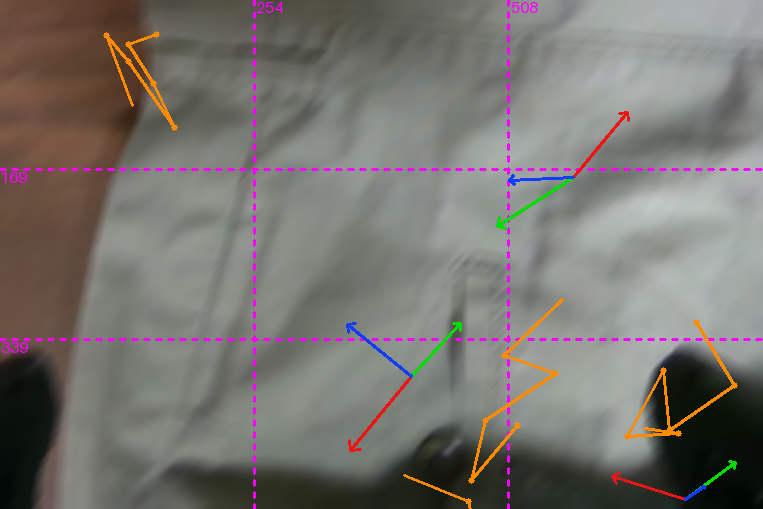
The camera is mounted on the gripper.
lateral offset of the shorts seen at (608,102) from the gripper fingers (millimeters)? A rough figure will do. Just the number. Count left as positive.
-81
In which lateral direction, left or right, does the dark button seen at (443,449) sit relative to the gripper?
right
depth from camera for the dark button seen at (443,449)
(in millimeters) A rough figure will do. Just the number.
210
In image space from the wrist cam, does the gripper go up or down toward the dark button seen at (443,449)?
down
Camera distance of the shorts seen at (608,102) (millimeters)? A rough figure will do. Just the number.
203
